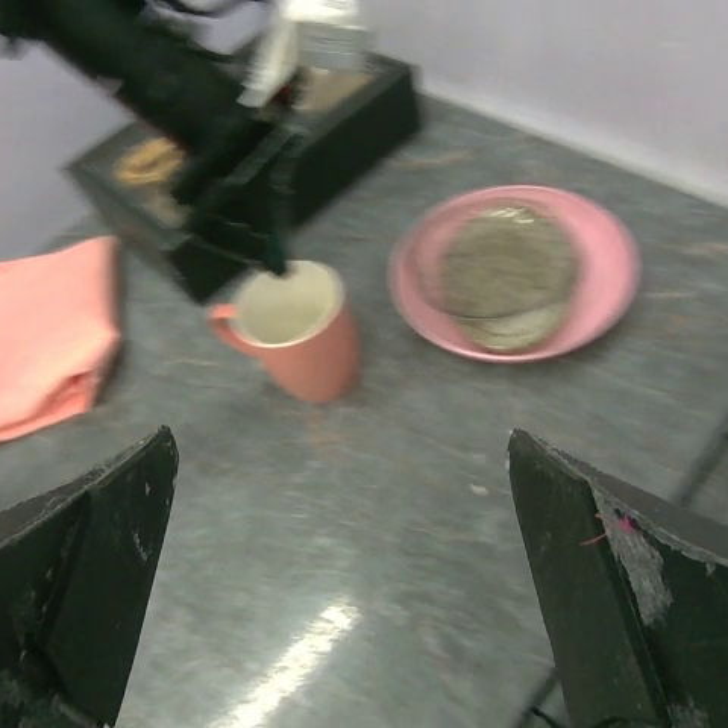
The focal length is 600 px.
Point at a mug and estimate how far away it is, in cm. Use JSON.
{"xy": [293, 322], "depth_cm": 50.1}
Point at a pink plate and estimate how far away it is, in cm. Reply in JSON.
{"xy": [605, 249], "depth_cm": 50.3}
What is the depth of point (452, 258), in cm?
54.6
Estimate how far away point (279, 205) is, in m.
0.370
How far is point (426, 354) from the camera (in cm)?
51.1
